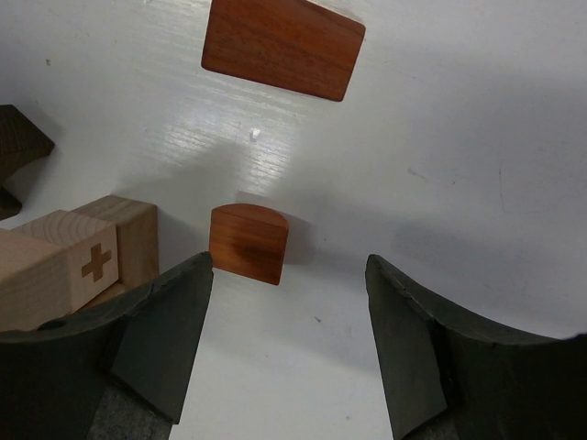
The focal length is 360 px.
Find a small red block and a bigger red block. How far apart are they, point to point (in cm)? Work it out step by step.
Small red block: at (248, 243), depth ≈ 16.1 cm
Bigger red block: at (282, 48), depth ≈ 12.4 cm
Difference across the image ≈ 7.2 cm
Depth difference = 16.1 - 12.4 = 3.7 cm
Distance = sqrt(difference across the image^2 + depth difference^2) = sqrt(7.2^2 + 3.7^2) = 8.1 cm
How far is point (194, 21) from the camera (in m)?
0.150
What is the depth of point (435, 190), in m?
0.152
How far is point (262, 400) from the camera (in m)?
0.219
